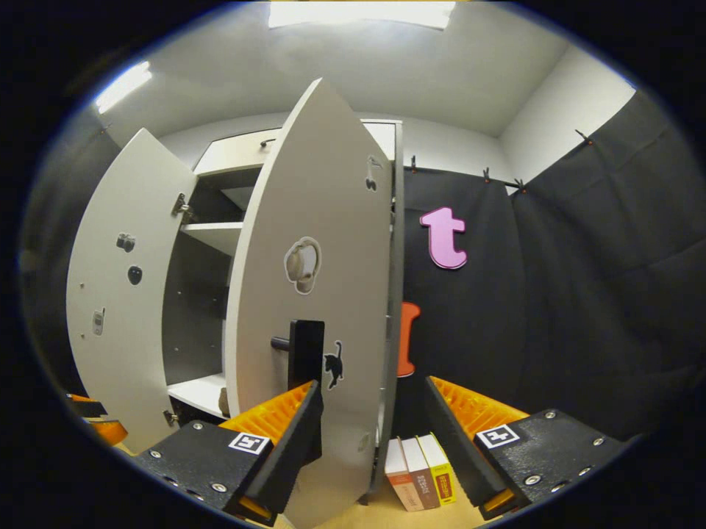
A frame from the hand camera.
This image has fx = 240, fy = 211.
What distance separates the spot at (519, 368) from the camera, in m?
0.60
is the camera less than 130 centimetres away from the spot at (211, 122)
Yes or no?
no
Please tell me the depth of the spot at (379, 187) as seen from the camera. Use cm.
35
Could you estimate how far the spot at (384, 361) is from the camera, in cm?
31
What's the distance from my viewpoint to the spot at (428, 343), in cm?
73
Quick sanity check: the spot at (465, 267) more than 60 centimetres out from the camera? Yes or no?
yes
